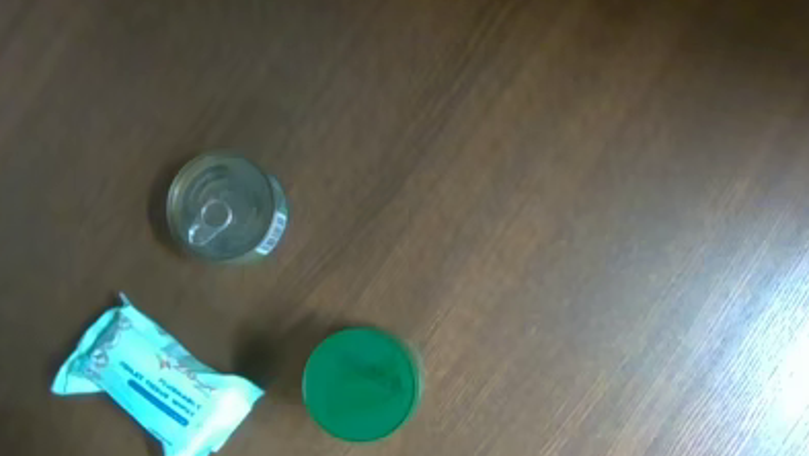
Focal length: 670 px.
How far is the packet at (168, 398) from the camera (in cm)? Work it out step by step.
Real size: about 12.5 cm
Endpoints: (83, 335), (224, 441)
Size in the image = sqrt((224 - 83)^2 + (441 - 335)^2) = 176 px
Distance from the camera = focal length * real size / size in the image = 670 * 12.5 / 176 = 47.6 cm
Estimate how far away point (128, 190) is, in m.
0.488
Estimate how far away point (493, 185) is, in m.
0.464
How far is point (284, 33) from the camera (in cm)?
48.5
